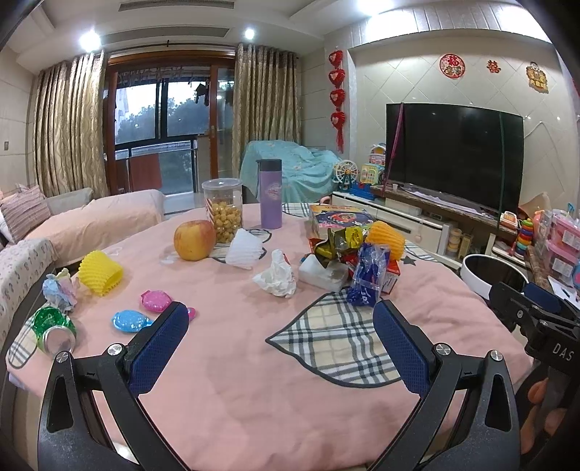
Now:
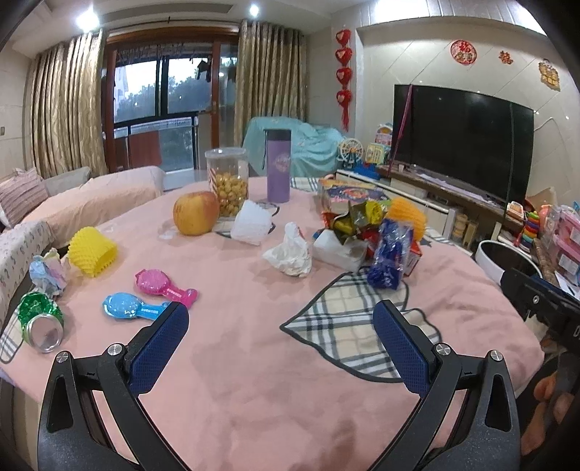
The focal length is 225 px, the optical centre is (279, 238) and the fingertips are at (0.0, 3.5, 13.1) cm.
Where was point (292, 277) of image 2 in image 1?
[279, 297]
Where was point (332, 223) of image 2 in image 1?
[314, 249]
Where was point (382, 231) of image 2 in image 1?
[360, 254]
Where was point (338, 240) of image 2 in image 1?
[320, 264]
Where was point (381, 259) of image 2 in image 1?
[359, 280]
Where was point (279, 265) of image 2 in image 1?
[267, 287]
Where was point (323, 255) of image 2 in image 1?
[307, 278]
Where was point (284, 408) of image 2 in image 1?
[268, 412]
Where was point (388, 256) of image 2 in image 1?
[364, 277]
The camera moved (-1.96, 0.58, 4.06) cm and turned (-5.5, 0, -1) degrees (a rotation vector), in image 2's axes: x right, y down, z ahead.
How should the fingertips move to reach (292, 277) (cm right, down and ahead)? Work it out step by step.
In image 1: (279, 297)
Lens distortion: small
Corrected for the turn = (279, 297) rotated by (5.5, 0, 1) degrees = (278, 274)
Parallax in x = 278 - 292 = -14 px
Pixels from centre = 278 - 279 = -1 px
Depth = (focal length * move right - pixels from centre * move ahead) / parallax = (225 * (-1.96) - (-1) * 4.06) / (-14) = (-441 - (-4.06)) / (-14) = -436.94 / (-14) = 31.2 cm
Right of the camera = (x - centre x) * depth / focal length = (292 - 279) * 31.2 / 225 = 1.8 cm
Down from the camera = (y - centre y) * depth / focal length = (277 - 238) * 31.2 / 225 = 5.4 cm
From the fingertips = (right, down, depth) - fingertips = (1.8, 5.4, 31.2) - (0.0, 3.5, 13.1) = (1.8, 1.9, 18.1) cm
Would the fingertips close on that exact spot? no
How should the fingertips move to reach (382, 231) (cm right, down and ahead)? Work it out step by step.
In image 1: (360, 254)
Lens distortion: too large to triangulate
Depth by eye ~ 29.2 cm
Right of the camera ~ 14.5 cm
Down from the camera ~ -1.0 cm
From the fingertips = (right, down, depth) - fingertips = (14.5, -1.0, 29.2) - (0.0, 3.5, 13.1) = (14.5, -4.5, 16.1) cm
Would the fingertips close on that exact spot? no
